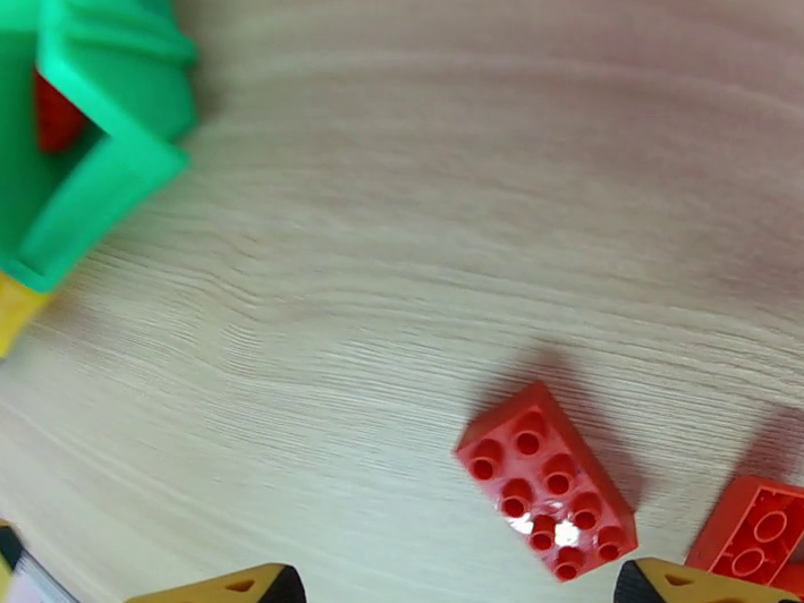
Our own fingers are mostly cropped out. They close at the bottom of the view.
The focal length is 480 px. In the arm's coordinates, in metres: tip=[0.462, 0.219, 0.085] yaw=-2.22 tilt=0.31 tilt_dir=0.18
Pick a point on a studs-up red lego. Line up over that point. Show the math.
Studs-up red lego: at (521, 451)
Going straight down, the gripper lands at: (501, 472)
Offset right in the image ≈ 0.006 m
Offset up in the image ≈ 0.008 m
Image right, in the arm's axes = (cos(yaw), sin(yaw)) = (cos(-2.22), sin(-2.22)) = (-0.605, -0.797)
Image up, in the arm's axes = (-sin(yaw), cos(yaw)) = (0.797, -0.605)
Move = offset right × image right + offset up × image up = 0.006 × (-0.605, -0.797) + 0.008 × (0.797, -0.605) = (0.003, -0.010) m
New position = tip + move = (0.462, 0.219) + (0.003, -0.010) = (0.465, 0.209) m
Distance to move = √(0.003² + (-0.010)²) = 0.010 m
Lined up to begin with (within 0.02 m)? 0.010 < 0.02, so yes
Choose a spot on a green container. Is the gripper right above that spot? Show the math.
Green container: at (118, 56)
Going straight down, the gripper lands at: (501, 472)
Offset right in the image ≈ -0.119 m
Offset up in the image ≈ 0.140 m
Image right, in the arm's axes = (cos(yaw), sin(yaw)) = (cos(-2.22), sin(-2.22)) = (-0.605, -0.797)
Image up, in the arm's axes = (-sin(yaw), cos(yaw)) = (0.797, -0.605)
Move = offset right × image right + offset up × image up = -0.119 × (-0.605, -0.797) + 0.140 × (0.797, -0.605) = (0.184, 0.010) m
New position = tip + move = (0.462, 0.219) + (0.184, 0.010) = (0.646, 0.229) m
Distance to move = √(0.184² + 0.010²) = 0.184 m
Lined up (within 0.02 m)? 0.184 ≥ 0.02, so no
